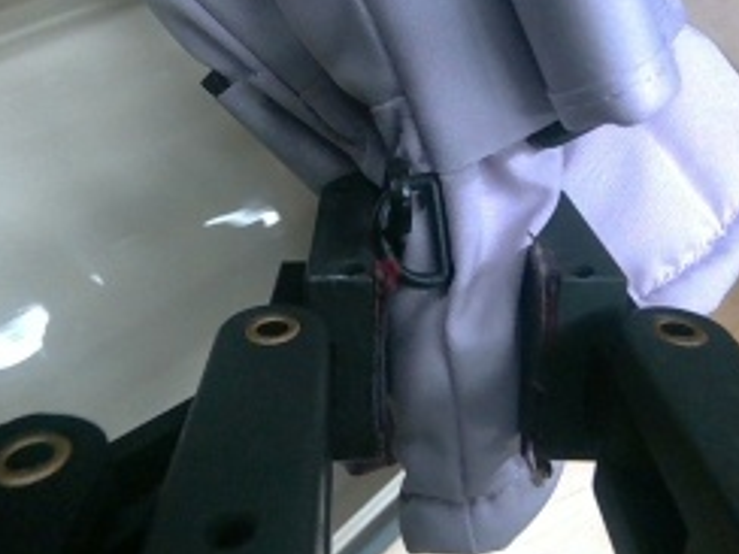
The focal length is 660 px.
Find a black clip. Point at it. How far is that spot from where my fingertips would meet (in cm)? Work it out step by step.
Where the fingertips would meet: pixel (431, 250), depth: about 11.4 cm
Black clip: pixel (413, 189), depth: about 8.3 cm
Forward = object depth - fingertip depth = 8.3 - 11.4 = -3.1 cm
Right of the fingertips: about -0.5 cm
Down from the fingertips: about -1.0 cm
Straight-line distance = sqrt(forward^2 + right^2 + down^2) = sqrt((-3.1)^2 + (-0.5)^2 + (-1.0)^2) = 3.3 cm
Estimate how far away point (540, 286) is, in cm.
7.9
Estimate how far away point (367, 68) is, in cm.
8.0
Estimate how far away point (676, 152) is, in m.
0.12
